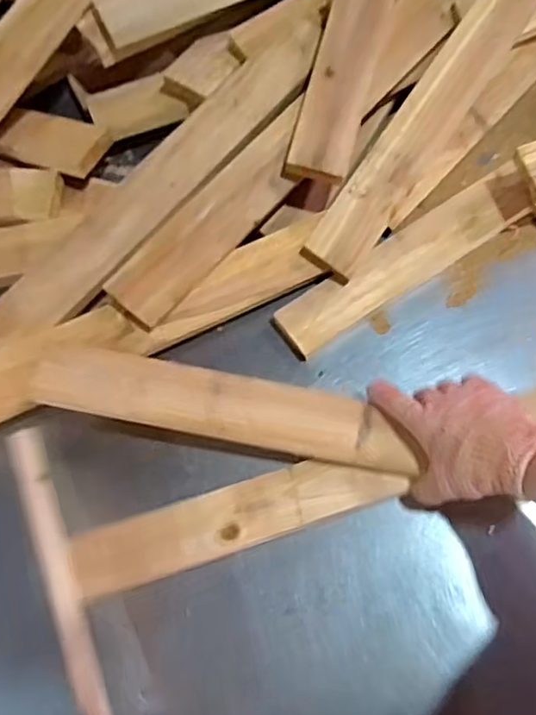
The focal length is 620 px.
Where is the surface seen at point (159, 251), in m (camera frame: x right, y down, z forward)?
(-0.102, -0.101, 0.637)

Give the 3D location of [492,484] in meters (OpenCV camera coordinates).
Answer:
(0.185, 0.105, 0.480)

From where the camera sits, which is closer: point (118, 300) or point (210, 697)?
point (210, 697)

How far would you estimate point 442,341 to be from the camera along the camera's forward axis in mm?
650

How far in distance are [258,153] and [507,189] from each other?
10.96 inches

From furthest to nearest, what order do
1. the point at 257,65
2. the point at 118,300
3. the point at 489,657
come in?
the point at 257,65 → the point at 118,300 → the point at 489,657

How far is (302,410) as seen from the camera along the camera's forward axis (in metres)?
0.582

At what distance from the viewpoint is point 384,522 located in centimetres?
57.8

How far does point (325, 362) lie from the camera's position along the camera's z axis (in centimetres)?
65.3

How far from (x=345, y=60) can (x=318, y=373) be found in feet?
1.058

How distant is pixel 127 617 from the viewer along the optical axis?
0.577m

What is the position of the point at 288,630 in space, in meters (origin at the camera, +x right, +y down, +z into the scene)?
(0.019, 0.254, 0.550)

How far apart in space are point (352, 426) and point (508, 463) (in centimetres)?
15.5

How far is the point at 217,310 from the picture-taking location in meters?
0.662

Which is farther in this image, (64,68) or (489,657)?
(64,68)

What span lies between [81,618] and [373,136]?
1.765ft

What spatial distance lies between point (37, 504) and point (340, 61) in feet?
1.710

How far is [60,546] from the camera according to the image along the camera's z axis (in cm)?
53.6

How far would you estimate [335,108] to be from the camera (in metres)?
0.647

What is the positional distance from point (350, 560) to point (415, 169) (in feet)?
1.373

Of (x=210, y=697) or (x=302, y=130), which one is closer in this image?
(x=210, y=697)

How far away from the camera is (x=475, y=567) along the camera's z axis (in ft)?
1.799

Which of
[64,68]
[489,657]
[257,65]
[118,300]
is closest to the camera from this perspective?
[489,657]
